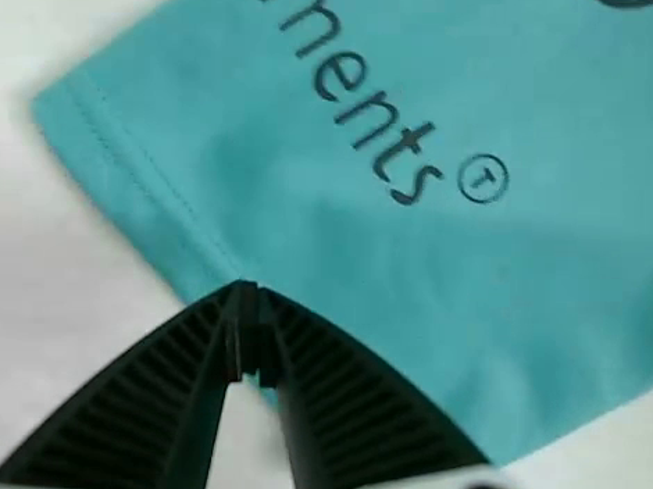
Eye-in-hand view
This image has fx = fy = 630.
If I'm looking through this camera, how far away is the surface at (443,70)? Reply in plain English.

About 15.4 centimeters from the camera.

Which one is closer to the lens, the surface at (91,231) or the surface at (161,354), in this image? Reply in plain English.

The surface at (161,354), it seems.

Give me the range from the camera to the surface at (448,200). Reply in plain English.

Maybe 16.6 centimeters.

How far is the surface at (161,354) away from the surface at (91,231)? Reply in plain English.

Looks like 7.7 centimeters.

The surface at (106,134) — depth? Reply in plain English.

Its depth is about 15.8 centimeters.

